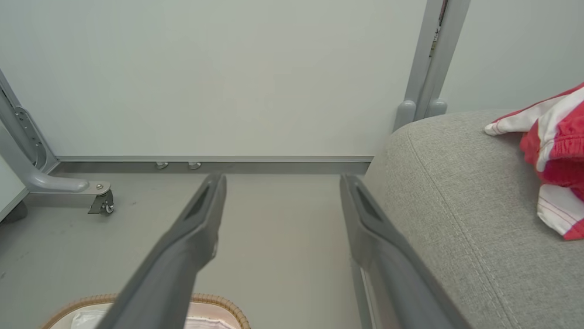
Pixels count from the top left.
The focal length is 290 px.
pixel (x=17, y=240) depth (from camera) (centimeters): 62
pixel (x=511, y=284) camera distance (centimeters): 22
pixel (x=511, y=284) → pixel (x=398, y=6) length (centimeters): 50
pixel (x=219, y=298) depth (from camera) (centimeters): 38
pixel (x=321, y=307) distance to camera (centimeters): 52
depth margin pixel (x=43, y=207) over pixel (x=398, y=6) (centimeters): 17
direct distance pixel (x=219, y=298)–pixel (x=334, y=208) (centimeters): 39
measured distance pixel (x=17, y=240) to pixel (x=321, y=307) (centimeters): 72
